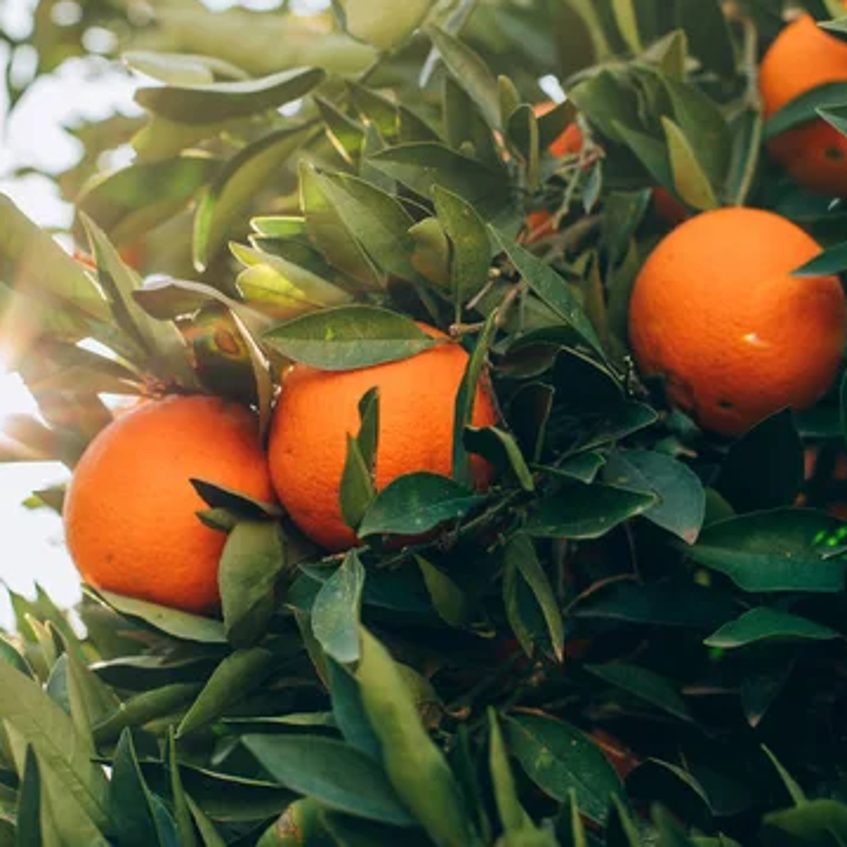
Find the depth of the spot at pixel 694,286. 27 inches
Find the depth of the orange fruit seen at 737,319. 27 inches
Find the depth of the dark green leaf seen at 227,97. 29 inches
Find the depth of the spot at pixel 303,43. 33 inches
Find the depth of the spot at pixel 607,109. 30 inches
